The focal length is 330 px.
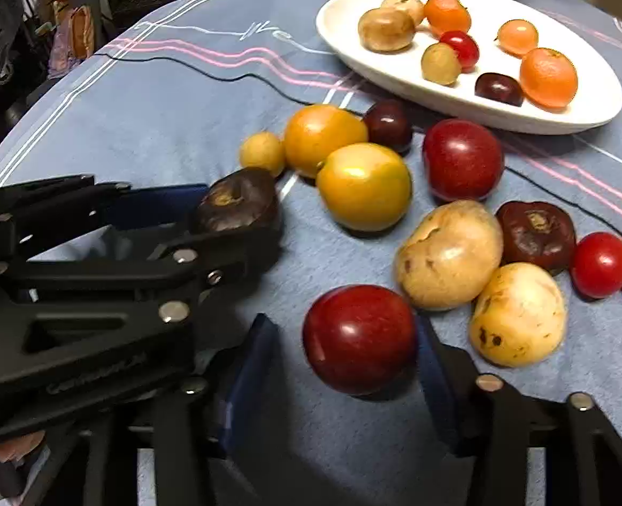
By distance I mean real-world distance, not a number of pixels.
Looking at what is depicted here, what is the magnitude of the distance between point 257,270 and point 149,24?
15.88 inches

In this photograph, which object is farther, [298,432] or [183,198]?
[183,198]

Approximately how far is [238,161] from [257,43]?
13.9cm

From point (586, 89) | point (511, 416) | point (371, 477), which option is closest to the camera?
point (511, 416)

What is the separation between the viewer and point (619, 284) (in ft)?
0.322

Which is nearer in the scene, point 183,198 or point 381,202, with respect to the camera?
point 381,202

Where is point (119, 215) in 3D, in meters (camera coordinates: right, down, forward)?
(-0.088, -0.016, 0.131)

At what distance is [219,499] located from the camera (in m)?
0.097

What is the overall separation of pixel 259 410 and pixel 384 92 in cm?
19.6

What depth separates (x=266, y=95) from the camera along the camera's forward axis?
0.671 feet

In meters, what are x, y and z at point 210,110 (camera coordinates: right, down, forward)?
(-0.074, -0.101, 0.213)

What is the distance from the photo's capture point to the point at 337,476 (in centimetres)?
9.9

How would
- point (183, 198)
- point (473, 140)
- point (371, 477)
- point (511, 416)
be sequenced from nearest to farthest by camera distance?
point (511, 416) < point (371, 477) < point (473, 140) < point (183, 198)

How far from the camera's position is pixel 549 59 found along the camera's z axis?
0.145m

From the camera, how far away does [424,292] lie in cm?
10.6

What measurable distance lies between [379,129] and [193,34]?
0.910ft

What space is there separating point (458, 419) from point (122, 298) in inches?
3.61

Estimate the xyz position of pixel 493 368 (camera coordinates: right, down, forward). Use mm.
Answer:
(72, 47, 111)

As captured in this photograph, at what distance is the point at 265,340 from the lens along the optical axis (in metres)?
0.105

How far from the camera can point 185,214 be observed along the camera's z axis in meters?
0.155

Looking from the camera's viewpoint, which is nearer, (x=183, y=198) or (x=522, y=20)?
(x=183, y=198)

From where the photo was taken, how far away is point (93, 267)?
7.6cm

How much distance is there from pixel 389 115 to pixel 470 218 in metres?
0.081
